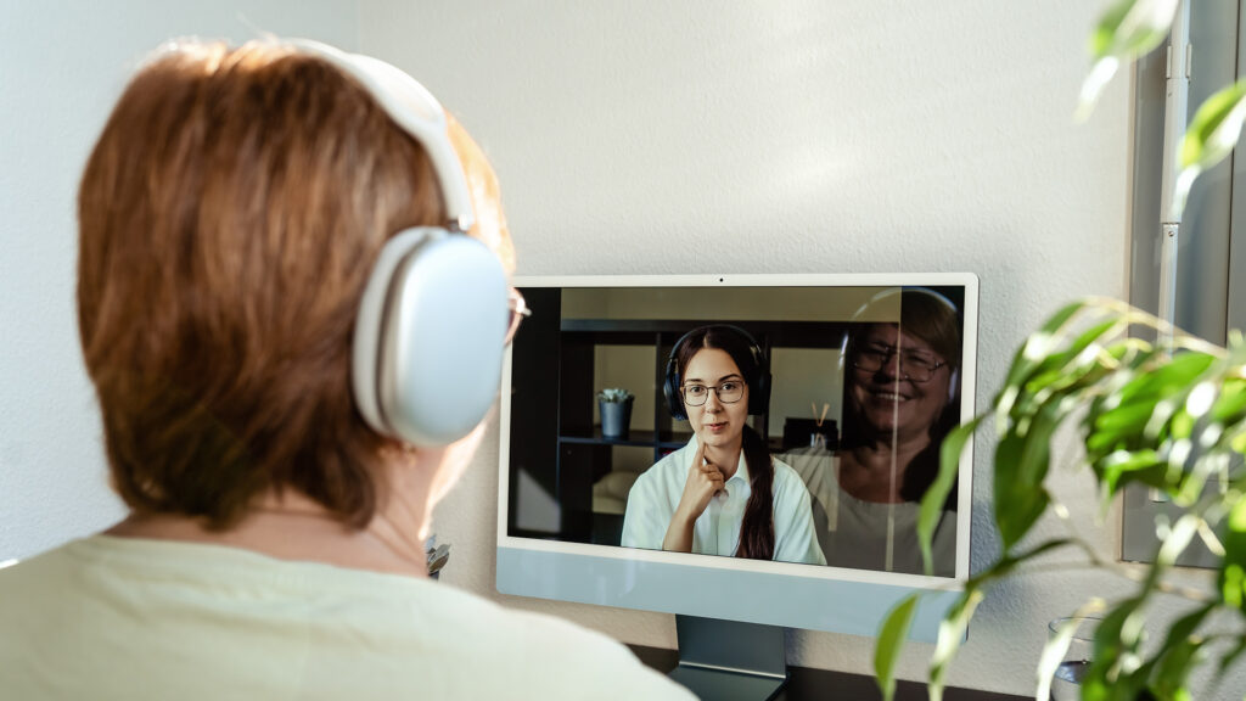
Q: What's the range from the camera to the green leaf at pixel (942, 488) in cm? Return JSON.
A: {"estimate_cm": 71.2}
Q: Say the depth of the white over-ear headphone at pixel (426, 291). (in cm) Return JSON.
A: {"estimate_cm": 74.4}
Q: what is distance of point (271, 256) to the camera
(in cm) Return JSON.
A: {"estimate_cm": 73.6}
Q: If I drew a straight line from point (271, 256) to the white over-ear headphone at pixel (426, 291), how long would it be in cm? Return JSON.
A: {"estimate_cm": 8.5}
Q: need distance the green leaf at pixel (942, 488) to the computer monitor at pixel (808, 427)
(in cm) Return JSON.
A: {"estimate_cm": 73.9}
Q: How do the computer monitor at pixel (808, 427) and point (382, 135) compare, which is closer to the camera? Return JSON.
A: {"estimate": "point (382, 135)"}
